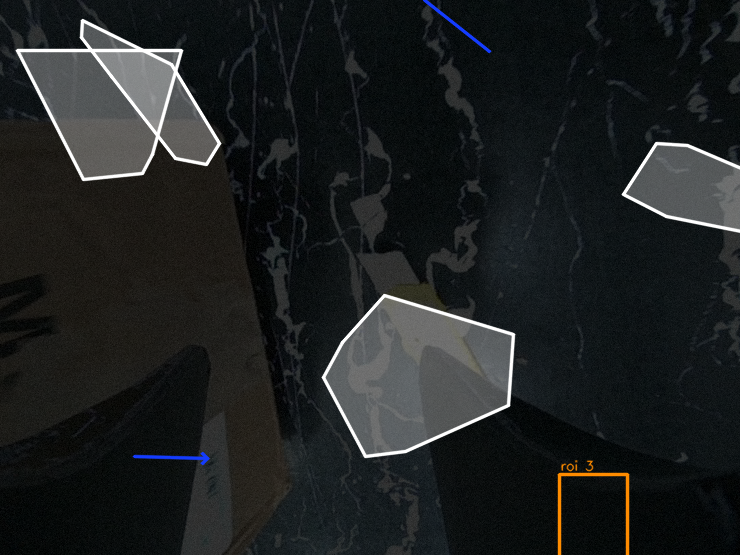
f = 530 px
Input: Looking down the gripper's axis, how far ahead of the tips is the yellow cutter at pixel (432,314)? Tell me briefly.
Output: 6.2 cm or so.
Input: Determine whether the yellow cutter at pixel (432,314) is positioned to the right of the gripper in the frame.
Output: Yes
